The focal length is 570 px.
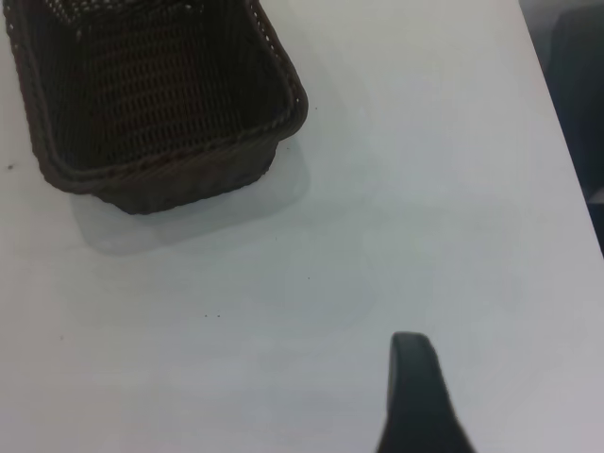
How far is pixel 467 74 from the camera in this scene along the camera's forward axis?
609mm

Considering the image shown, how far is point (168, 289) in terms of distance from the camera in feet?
1.526

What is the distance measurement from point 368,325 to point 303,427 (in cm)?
9.5

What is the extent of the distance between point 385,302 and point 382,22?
0.340 meters

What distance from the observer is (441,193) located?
1.730ft

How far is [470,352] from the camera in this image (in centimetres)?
45.0

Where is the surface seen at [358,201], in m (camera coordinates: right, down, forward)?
(0.055, -0.027, 0.518)

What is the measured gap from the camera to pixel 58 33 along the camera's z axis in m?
0.520

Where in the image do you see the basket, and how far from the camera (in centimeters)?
(292, 99), 42.1 centimeters

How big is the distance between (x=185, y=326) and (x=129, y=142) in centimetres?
17.5

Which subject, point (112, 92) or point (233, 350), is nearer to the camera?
point (233, 350)

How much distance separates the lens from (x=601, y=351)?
17.97 inches

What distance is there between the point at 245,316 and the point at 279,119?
6.19 inches

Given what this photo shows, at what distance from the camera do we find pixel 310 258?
486 millimetres

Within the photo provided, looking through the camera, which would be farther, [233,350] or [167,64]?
[167,64]

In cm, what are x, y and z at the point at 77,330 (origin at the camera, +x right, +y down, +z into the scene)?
(-16.8, 7.6, 44.4)

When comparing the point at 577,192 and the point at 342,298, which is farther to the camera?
the point at 577,192

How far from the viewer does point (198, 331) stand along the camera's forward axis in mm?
448
